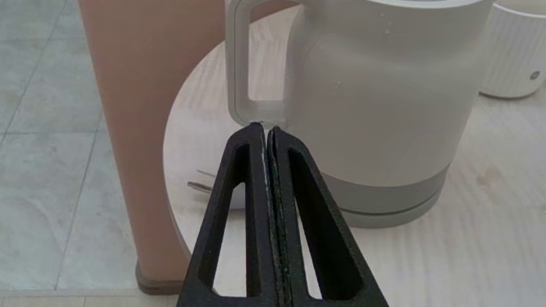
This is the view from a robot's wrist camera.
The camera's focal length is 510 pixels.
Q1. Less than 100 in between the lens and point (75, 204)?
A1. yes

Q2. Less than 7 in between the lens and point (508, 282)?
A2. no

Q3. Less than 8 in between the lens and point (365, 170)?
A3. no

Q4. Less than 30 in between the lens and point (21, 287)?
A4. no

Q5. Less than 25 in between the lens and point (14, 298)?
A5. no

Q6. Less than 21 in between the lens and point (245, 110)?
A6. yes

